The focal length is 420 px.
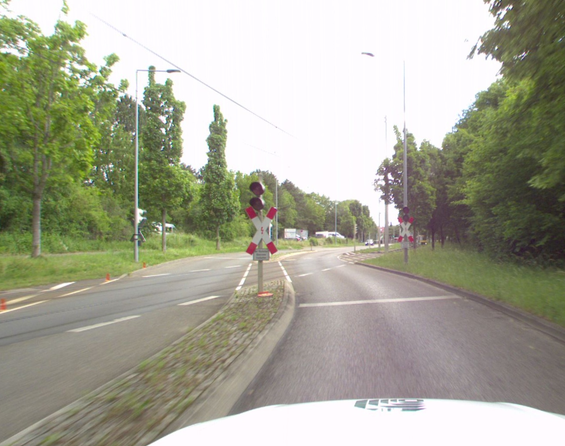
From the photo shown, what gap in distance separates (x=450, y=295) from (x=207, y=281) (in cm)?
986

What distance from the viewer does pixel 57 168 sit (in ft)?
62.9

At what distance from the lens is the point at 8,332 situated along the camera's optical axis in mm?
8838

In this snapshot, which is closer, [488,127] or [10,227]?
[488,127]

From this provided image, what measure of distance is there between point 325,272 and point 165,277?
22.4 feet

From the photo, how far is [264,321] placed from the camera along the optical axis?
7.59 meters

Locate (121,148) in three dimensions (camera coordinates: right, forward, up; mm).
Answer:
(-13350, 42205, 6451)

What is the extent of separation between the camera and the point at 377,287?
41.6ft

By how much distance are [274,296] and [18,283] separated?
9.98m

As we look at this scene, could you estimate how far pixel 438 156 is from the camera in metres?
34.9

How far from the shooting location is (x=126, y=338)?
25.1 ft

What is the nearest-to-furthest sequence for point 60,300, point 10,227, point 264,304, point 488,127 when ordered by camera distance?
point 488,127 → point 264,304 → point 60,300 → point 10,227

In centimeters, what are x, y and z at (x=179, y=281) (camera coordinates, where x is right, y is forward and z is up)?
(-356, 1727, -220)

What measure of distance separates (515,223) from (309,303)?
9.72 m

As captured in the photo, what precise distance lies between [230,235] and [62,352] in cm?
4669

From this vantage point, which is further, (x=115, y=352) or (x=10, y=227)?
(x=10, y=227)

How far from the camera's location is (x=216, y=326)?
285 inches

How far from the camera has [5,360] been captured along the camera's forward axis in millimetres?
6723

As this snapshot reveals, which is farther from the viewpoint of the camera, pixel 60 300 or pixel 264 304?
pixel 60 300

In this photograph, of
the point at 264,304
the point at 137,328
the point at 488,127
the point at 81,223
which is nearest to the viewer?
the point at 488,127

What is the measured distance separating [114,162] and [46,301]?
3193cm

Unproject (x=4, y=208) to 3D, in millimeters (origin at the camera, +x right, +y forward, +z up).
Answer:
(-12809, 24408, 629)

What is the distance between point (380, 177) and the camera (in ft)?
91.3
